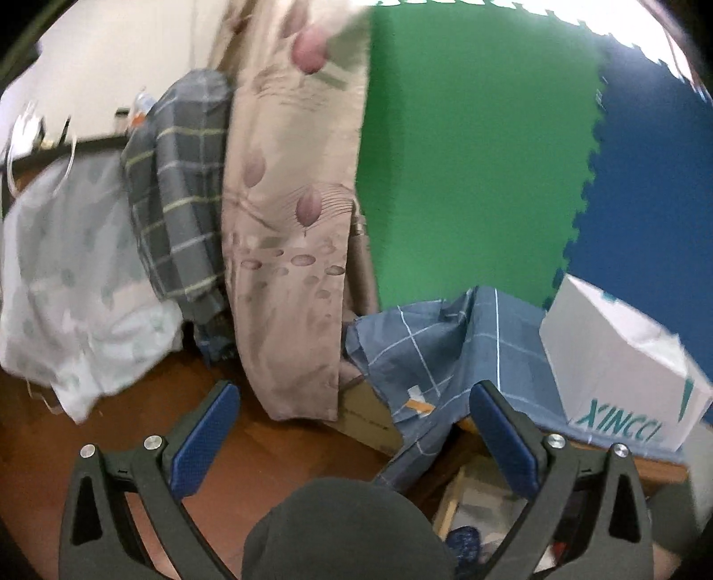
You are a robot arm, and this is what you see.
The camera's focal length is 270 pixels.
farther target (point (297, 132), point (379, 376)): point (379, 376)
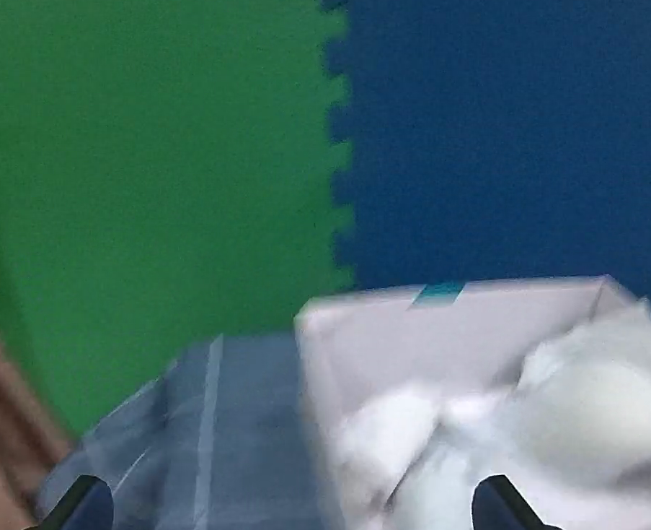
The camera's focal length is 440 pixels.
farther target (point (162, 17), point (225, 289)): point (225, 289)
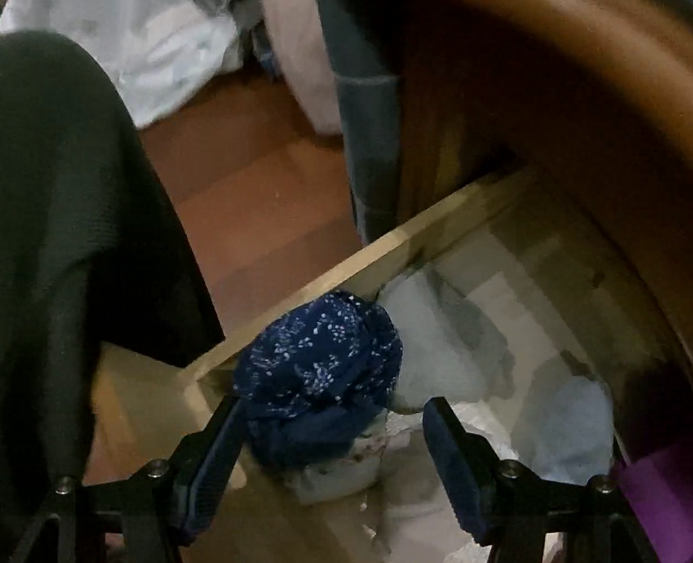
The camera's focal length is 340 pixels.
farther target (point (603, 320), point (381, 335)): point (603, 320)
